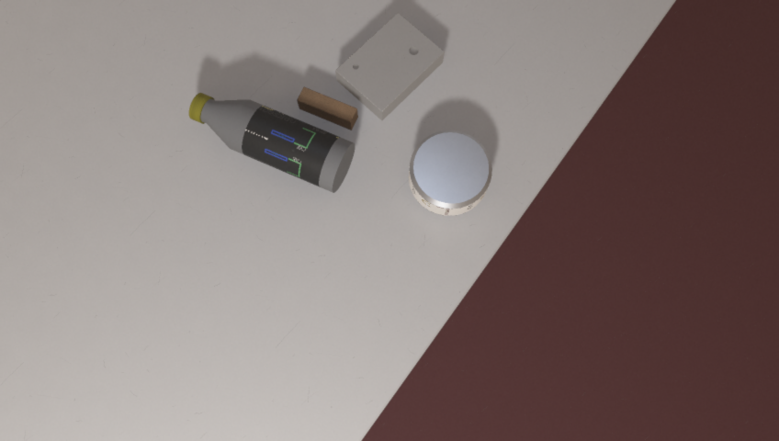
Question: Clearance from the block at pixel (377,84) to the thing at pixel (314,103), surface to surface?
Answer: 1.5 centimeters

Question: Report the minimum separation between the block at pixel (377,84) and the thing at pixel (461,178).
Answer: 5.5 centimeters

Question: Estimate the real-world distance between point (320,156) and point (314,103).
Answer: 7.9 centimeters

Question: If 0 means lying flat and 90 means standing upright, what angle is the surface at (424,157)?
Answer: 0 deg

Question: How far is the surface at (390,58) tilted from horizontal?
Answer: 0 deg

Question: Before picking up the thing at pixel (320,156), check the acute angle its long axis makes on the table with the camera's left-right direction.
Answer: 24 deg

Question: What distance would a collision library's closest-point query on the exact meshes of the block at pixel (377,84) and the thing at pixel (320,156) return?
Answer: 4.8 centimeters

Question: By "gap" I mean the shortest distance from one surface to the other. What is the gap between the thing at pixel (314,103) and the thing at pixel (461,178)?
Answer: 7.5 centimeters

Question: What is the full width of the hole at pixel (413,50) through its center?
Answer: 1.0 centimeters

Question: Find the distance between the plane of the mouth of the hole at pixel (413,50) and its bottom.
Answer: 0.4 centimeters

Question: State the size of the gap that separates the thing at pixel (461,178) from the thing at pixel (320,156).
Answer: 6.0 centimeters

